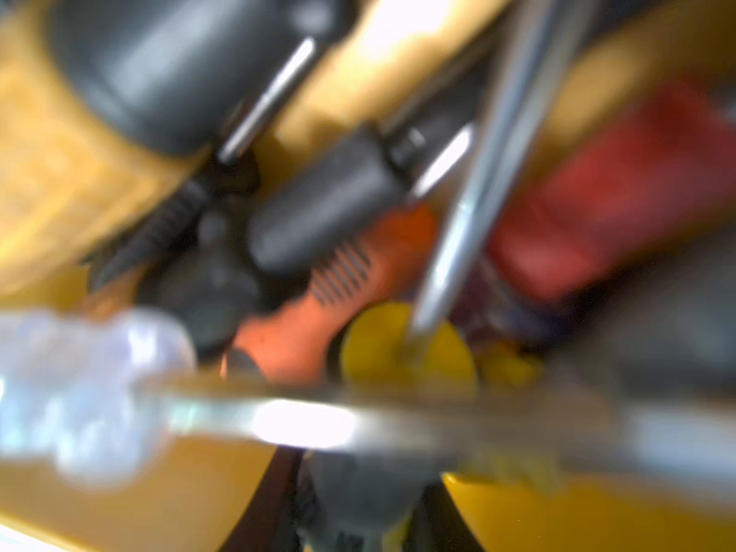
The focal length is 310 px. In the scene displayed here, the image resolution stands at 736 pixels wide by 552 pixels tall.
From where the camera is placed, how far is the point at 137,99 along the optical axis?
0.04 m

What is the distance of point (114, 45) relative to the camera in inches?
1.46

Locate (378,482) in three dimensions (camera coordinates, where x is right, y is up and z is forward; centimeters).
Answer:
(0.1, -3.2, 5.3)

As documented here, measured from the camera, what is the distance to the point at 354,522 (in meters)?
0.06

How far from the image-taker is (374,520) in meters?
0.06

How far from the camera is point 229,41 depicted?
0.04 meters

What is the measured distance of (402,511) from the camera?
55 mm

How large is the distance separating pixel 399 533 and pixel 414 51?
0.262ft

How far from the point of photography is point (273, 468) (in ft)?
0.21

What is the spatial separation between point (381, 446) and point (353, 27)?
0.06 m

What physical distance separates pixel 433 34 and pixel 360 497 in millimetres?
73

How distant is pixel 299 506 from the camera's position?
0.202 feet

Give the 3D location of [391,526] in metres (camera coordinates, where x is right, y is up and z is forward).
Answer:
(0.004, -0.042, 0.057)
